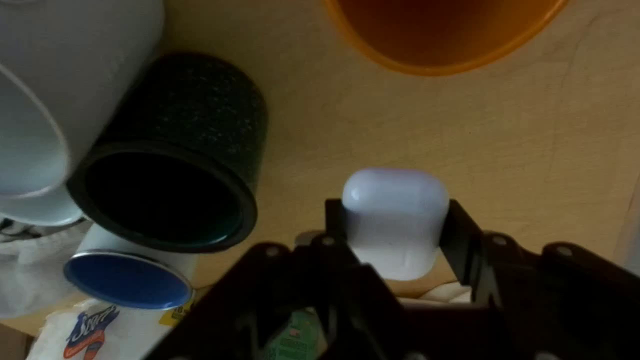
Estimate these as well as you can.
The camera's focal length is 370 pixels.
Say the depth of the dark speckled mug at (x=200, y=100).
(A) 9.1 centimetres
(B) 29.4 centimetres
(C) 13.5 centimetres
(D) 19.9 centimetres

D

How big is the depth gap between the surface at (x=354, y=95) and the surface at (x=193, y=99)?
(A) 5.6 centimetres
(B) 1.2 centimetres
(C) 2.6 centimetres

A

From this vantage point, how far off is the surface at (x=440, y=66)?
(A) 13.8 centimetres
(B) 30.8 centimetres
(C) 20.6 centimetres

A

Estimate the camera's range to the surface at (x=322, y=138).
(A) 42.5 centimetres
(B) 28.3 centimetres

B

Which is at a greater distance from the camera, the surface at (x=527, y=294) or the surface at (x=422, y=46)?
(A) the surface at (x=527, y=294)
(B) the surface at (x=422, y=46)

B

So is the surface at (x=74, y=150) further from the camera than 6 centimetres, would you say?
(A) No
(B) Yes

B

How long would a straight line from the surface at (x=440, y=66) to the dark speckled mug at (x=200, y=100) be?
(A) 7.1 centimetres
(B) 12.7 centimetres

B

